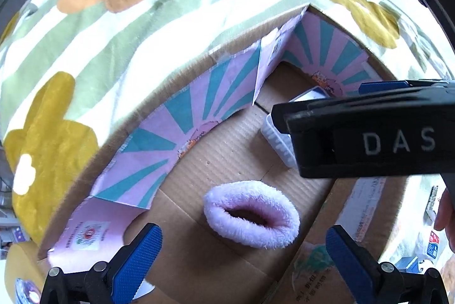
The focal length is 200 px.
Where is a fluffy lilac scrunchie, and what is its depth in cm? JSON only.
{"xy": [256, 197], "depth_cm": 14.6}
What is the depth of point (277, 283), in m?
0.161
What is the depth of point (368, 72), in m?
0.161
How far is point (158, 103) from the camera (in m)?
0.095
